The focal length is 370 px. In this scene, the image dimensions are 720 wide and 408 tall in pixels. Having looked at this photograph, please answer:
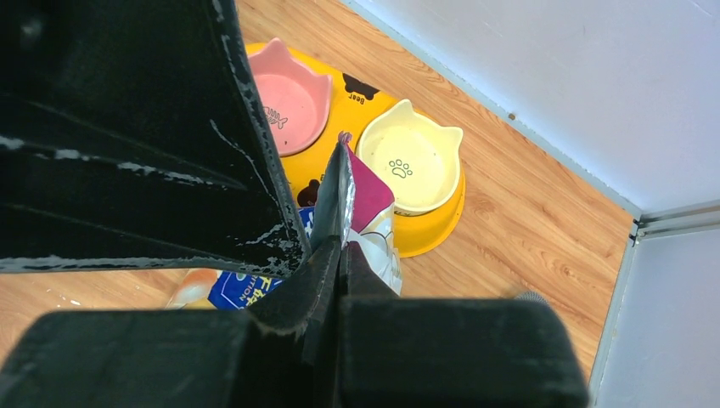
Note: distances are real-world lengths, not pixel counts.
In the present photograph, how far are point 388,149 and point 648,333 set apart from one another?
465 millimetres

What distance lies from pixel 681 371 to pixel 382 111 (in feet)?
1.656

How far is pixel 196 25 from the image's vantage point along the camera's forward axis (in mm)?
66

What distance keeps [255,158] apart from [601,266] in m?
0.608

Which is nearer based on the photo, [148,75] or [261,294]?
[148,75]

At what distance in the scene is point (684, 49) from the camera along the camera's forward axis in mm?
388

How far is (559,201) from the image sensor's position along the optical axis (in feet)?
1.796

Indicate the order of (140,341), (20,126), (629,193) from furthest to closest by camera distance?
(629,193) > (20,126) > (140,341)

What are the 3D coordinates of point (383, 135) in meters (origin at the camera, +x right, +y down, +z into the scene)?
(0.034, -0.083, 0.455)

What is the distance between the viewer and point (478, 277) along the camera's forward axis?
47.9cm

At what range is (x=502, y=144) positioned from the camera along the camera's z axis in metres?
0.543

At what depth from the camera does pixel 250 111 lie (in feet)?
0.252

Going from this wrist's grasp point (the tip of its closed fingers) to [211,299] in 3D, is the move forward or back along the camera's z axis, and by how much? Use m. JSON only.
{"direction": "forward", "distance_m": 0.116}

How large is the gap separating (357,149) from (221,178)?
34.3 centimetres

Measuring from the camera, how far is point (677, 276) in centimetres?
53.1

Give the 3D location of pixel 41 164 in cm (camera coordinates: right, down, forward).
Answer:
(-5.7, -0.7, 6.6)

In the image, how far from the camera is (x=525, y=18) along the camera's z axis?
17.50 inches

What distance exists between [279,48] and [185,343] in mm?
431

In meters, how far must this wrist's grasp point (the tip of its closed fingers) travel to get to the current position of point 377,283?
0.055

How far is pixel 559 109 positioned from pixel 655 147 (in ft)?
0.441

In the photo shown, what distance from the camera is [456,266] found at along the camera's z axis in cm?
47.4

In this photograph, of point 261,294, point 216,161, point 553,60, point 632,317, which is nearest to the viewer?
point 216,161

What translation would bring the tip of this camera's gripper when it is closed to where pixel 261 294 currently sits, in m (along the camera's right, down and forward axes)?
(-0.059, 0.045, 0.097)

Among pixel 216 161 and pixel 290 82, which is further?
pixel 290 82

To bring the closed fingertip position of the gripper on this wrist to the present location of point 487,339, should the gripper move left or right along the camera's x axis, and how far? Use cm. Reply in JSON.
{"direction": "right", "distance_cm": 1.7}

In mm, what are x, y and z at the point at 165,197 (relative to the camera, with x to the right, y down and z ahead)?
(-43, -1, 81)

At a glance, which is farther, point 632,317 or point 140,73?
point 632,317
